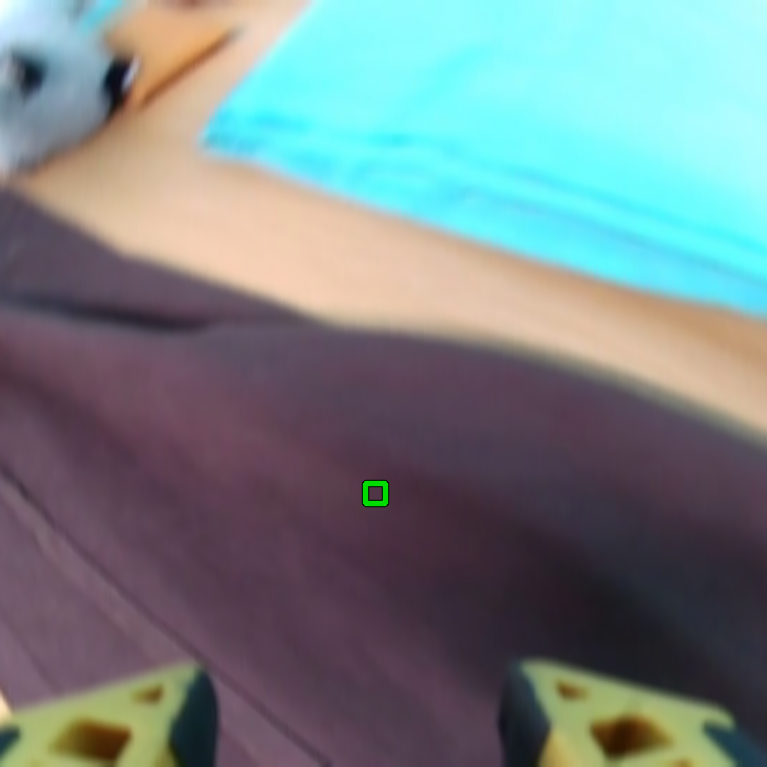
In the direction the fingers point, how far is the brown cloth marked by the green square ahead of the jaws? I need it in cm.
The brown cloth marked by the green square: 10.7 cm.
